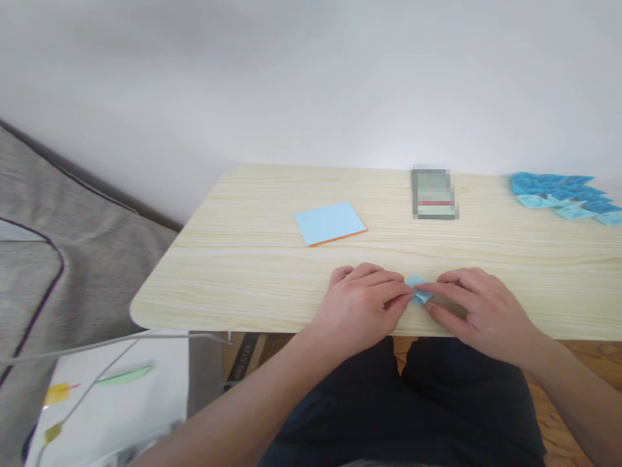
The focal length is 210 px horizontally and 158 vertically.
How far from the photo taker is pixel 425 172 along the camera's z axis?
35.2cm

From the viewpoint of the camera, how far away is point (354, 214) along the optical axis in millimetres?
354

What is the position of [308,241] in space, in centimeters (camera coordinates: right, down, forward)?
(-0.1, 1.7, 34.1)

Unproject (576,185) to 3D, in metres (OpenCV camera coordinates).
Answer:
(0.524, -0.132, 0.275)

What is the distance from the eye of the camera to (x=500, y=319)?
6.41 inches

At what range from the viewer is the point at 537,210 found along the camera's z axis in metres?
0.283

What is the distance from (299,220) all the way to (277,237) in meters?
0.050

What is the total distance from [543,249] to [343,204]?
361 millimetres

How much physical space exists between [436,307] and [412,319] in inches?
1.53

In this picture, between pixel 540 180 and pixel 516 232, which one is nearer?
pixel 516 232

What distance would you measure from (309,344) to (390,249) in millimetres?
188

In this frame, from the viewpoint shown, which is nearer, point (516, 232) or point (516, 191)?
point (516, 232)

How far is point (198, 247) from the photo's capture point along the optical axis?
38.3cm

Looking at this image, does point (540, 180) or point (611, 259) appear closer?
point (611, 259)

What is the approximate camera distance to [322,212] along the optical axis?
36.8 cm

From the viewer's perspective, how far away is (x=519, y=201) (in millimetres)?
292

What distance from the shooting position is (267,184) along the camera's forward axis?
1.464 feet

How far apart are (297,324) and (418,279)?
0.177m

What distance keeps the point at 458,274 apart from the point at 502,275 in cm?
9.5

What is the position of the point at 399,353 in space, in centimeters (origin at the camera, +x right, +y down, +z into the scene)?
(18.9, 35.3, 41.1)

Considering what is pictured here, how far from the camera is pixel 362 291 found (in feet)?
0.689
